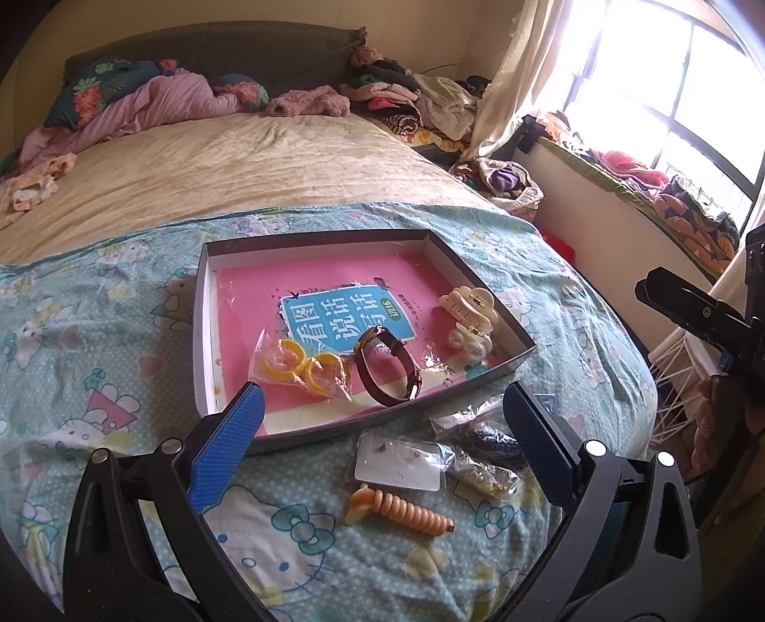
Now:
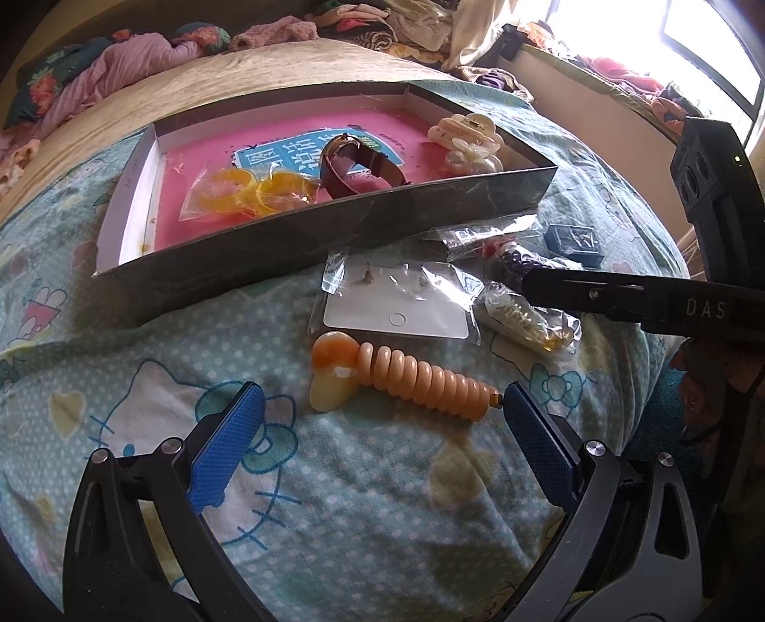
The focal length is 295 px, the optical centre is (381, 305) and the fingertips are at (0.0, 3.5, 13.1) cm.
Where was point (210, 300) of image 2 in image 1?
[280, 454]
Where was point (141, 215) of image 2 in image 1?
[208, 356]
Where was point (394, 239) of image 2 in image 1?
[401, 415]
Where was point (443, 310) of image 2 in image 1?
[426, 473]
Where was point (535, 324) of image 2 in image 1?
[485, 480]
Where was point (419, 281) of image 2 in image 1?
[414, 453]
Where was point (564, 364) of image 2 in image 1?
[504, 500]
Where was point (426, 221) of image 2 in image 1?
[425, 407]
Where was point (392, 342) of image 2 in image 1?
[393, 489]
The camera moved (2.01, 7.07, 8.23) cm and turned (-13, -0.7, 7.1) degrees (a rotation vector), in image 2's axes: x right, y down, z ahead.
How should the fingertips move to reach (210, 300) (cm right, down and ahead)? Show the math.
Match in image 1: (280, 454)
Lens distortion: noticeable, but triangulation still works here
With the camera's turn undone = (280, 454) rotated by (13, 0.7, -7.1) degrees = (306, 387)
Shift in x = 306 - 210 = 96 px
Pixels from centre = 306 - 381 = -75 px
Depth = (focal length × move right - pixels from centre × move ahead) / shift = (295 × 2.01 - (-75) × 8.23) / 96 = (592.95 - (-617.25)) / 96 = 1210.2 / 96 = 12.6 cm
Right of the camera ≈ -8.3 cm
Down from the camera ≈ -0.2 cm
Offset = (right, down, depth) - fingertips = (-8.3, -0.2, 12.6) - (0.0, 3.5, 13.1) = (-8.3, -3.7, -0.5) cm
Would closing now pinch that exact spot? no
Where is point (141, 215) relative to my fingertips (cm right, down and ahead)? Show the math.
Match in image 1: (208, 356)
Lens distortion: too large to triangulate
Depth ≈ 14.0 cm
Right of the camera ≈ -16.0 cm
Down from the camera ≈ -6.0 cm
Offset = (right, down, depth) - fingertips = (-16.0, -6.0, 14.0) - (0.0, 3.5, 13.1) = (-16.0, -9.5, 0.9) cm
Would closing now pinch that exact spot? no
